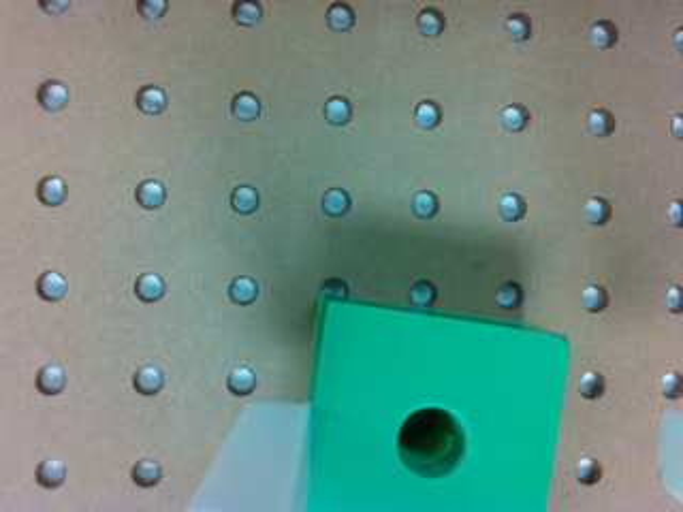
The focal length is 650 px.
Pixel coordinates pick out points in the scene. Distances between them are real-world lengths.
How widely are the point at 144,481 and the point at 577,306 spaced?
0.131 m

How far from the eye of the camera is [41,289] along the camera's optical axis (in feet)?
0.578

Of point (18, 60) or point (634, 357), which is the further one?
point (634, 357)

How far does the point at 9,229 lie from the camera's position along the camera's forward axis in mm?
174

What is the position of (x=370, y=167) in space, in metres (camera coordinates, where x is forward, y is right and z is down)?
(0.183, 0.008, -0.024)

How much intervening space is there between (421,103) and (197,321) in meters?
0.087

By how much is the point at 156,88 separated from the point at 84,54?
0.020 m

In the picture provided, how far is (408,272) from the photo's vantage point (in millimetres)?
185

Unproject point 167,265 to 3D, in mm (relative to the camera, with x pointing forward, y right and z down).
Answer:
(179, -48, 3)

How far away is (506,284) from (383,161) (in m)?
0.051

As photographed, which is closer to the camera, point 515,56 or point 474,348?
point 474,348

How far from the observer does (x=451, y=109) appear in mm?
185

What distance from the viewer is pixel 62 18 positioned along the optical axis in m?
0.174

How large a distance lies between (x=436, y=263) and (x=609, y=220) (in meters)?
0.052

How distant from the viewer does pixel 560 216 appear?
7.44 inches

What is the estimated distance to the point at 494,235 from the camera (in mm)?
187

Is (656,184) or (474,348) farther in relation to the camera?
(656,184)

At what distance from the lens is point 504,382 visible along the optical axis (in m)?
0.158

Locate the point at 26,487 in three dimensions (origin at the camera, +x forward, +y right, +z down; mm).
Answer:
(178, -85, 63)

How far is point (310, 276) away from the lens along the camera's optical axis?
0.599ft

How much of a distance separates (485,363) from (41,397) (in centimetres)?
11.7
